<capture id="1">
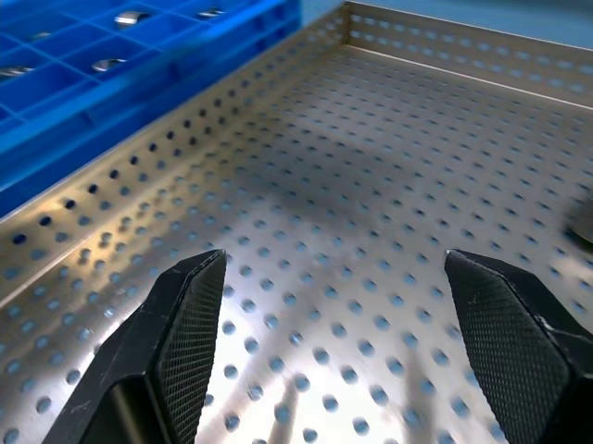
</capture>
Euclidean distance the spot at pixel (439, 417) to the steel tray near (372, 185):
6 inches
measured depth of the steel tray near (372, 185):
10 inches
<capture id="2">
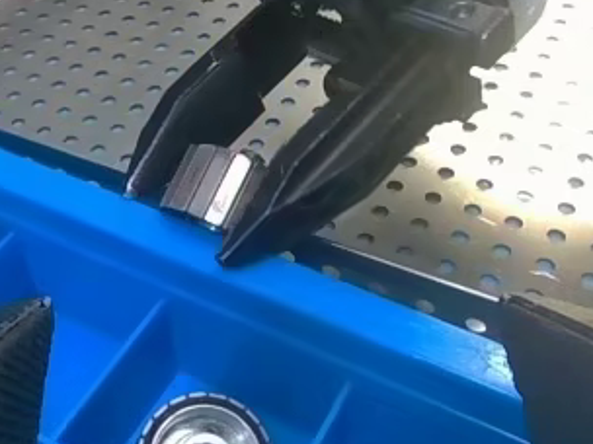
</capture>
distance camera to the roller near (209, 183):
8 inches
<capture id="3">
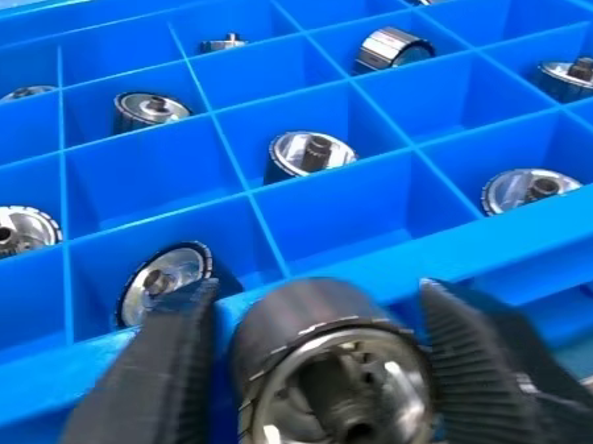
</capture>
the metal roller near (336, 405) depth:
3 inches
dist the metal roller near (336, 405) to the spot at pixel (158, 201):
6 inches
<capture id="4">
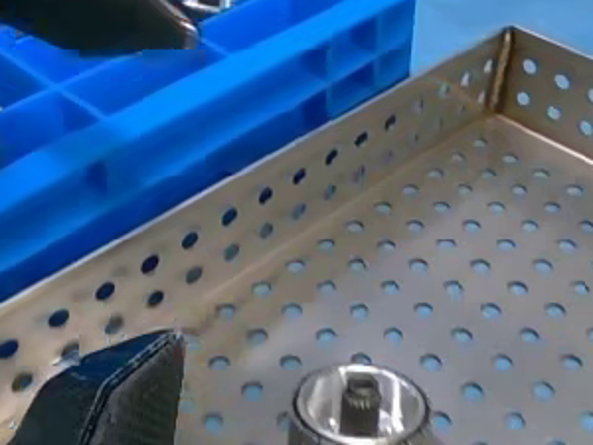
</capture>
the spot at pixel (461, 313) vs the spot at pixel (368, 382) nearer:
the spot at pixel (368, 382)
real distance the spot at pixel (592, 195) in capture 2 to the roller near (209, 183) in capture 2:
7 inches
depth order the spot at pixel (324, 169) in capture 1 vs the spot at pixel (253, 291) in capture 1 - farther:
the spot at pixel (324, 169) in capture 1
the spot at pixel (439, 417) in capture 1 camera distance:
6 inches
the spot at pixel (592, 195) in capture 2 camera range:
12 inches
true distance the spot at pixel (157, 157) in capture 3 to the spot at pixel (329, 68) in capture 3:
3 inches
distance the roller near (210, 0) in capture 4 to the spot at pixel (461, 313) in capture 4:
7 inches
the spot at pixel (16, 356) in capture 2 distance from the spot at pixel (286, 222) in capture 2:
4 inches
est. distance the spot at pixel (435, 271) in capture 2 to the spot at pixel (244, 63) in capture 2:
4 inches
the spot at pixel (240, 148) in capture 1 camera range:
11 inches
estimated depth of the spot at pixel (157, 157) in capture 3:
7 inches
